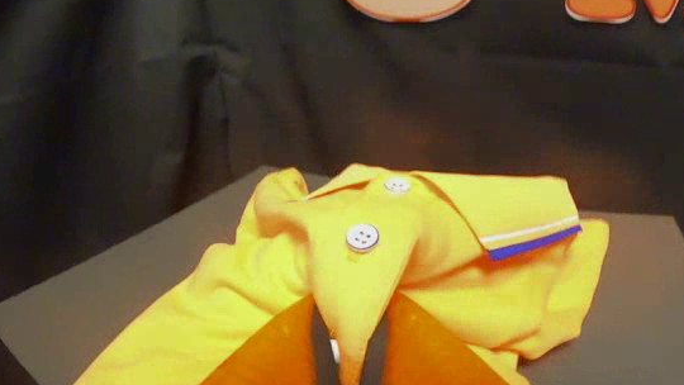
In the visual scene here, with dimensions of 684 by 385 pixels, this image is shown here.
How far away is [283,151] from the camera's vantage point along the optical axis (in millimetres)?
829

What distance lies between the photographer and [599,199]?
1.983 ft

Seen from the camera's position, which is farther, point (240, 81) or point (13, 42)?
point (240, 81)

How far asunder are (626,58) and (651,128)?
0.458 ft

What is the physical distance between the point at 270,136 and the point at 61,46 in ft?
1.490

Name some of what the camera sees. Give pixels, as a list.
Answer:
- yellow polo shirt (286,265)
- dark grey board (630,365)

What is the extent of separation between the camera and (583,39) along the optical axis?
51.6 centimetres

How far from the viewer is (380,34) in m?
0.665

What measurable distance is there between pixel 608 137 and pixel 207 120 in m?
0.714

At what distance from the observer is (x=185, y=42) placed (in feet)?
2.134

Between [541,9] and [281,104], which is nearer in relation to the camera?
[541,9]

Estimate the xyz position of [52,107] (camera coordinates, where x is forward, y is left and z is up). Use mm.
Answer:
(492, 442, 122)

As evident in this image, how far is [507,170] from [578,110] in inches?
6.69

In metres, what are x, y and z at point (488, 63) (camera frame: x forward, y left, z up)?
(0.605, -0.241, 0.233)

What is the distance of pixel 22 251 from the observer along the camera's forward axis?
493 millimetres

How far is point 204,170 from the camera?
0.748m

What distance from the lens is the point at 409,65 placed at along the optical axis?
2.188 feet

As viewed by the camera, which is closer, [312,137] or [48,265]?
[48,265]
